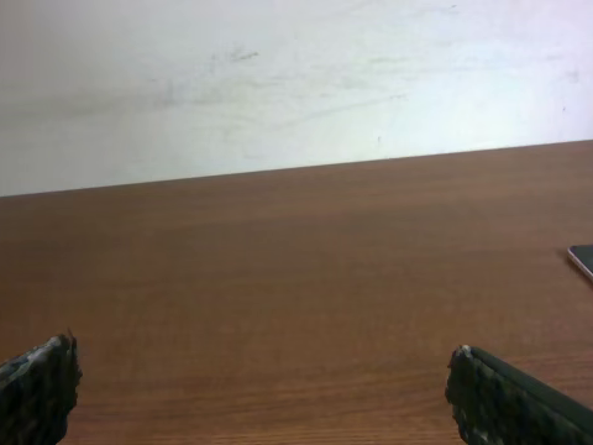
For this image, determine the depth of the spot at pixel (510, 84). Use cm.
Its depth is about 58.7cm.

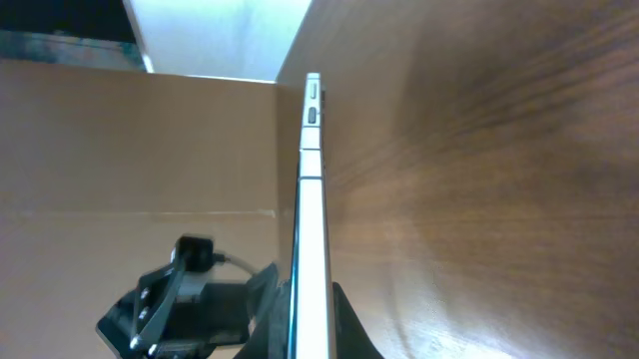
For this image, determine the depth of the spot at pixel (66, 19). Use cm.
Its depth is about 87.6cm.

